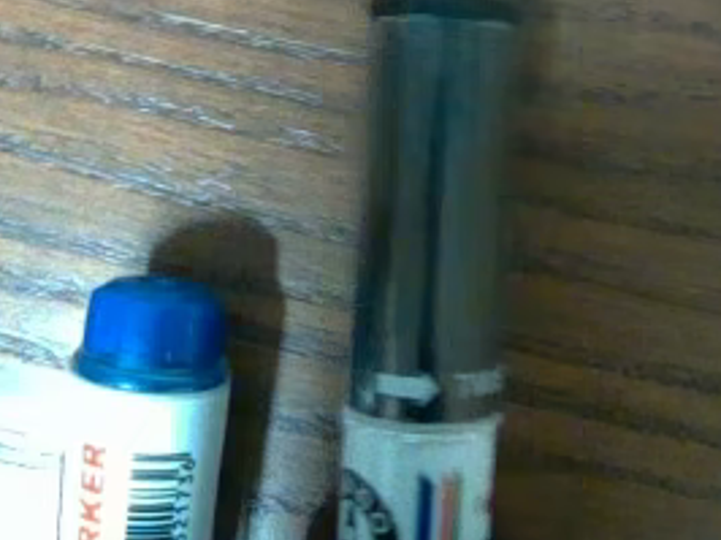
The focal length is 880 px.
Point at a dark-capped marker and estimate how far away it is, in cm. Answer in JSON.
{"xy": [429, 213], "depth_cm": 8.0}
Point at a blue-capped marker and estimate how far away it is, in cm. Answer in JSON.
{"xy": [145, 514], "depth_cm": 8.3}
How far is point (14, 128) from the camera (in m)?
0.092
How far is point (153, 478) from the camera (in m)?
0.082
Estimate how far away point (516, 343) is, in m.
0.094
